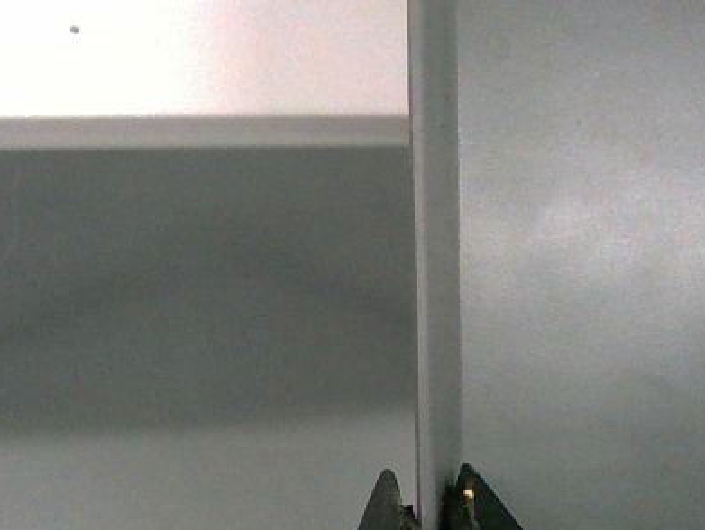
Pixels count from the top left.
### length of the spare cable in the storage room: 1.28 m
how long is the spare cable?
1.28 m

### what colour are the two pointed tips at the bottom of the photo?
black or very dark

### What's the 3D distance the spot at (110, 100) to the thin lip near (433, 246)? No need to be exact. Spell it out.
seven inches

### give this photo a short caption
gripper at the edge of a grey panel

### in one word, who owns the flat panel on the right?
unknown

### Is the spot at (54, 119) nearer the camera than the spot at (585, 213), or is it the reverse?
the spot at (585, 213)

